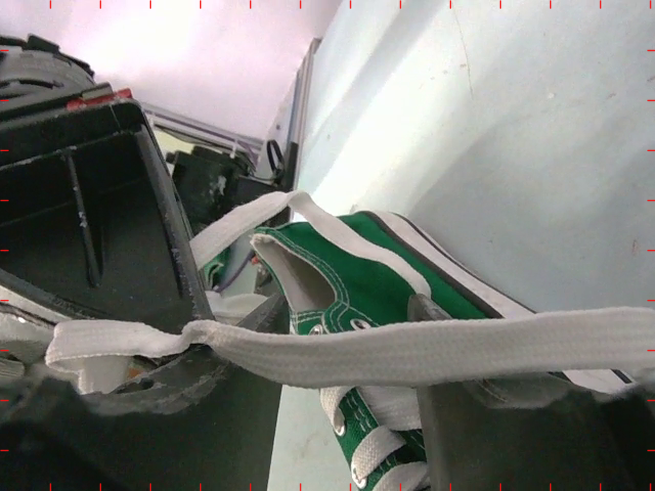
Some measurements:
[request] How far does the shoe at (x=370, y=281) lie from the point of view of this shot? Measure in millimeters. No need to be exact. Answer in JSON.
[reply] {"result_mm": 182}
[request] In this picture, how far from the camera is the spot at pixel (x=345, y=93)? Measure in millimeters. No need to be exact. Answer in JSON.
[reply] {"result_mm": 472}
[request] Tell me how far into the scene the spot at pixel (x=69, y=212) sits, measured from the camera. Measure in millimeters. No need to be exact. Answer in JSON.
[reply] {"result_mm": 142}
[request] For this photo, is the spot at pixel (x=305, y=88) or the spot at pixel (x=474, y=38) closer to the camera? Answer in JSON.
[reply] {"result": "spot at pixel (x=474, y=38)"}
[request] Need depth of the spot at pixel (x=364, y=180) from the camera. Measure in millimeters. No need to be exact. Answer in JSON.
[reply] {"result_mm": 354}
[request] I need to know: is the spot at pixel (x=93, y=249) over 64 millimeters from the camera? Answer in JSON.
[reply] {"result": true}
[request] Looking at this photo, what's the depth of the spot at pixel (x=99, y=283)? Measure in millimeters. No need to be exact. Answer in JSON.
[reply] {"result_mm": 115}
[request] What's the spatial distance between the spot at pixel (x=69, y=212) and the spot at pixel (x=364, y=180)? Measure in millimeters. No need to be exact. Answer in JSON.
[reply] {"result_mm": 243}
